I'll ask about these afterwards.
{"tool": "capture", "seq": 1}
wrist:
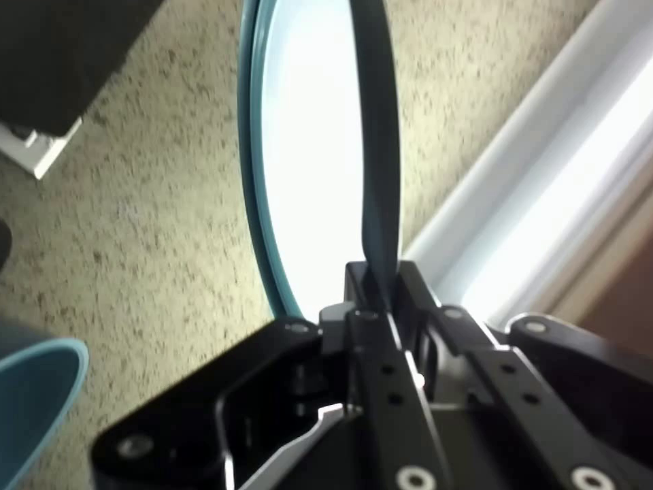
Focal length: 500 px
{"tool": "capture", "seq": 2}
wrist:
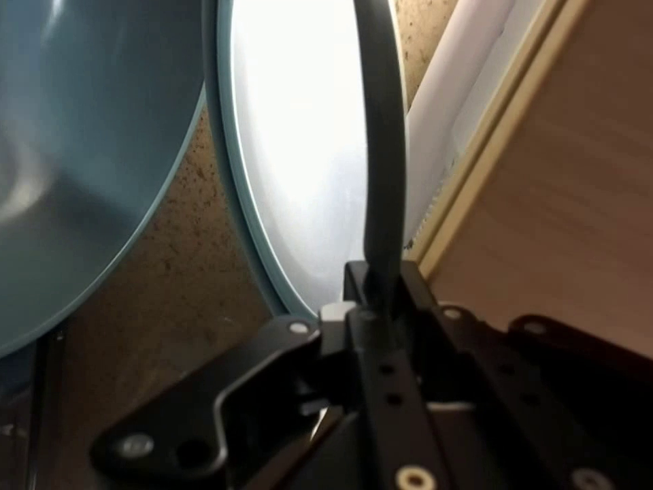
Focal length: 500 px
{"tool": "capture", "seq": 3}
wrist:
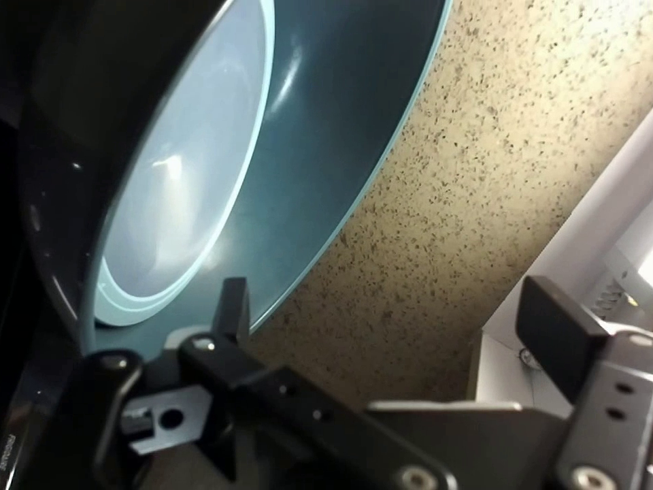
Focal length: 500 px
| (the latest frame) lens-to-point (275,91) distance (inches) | 14.8 |
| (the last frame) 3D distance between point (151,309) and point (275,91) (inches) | 7.3 |
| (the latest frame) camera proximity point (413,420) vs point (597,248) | point (413,420) |
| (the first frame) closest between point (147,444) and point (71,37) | point (147,444) |
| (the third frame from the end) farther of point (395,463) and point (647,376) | point (647,376) |
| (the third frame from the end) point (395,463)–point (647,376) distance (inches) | 2.6 |
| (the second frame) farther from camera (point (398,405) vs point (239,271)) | point (239,271) |
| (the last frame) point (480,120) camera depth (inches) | 18.3 |
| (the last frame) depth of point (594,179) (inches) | 17.7 |
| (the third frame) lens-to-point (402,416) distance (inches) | 3.7 |
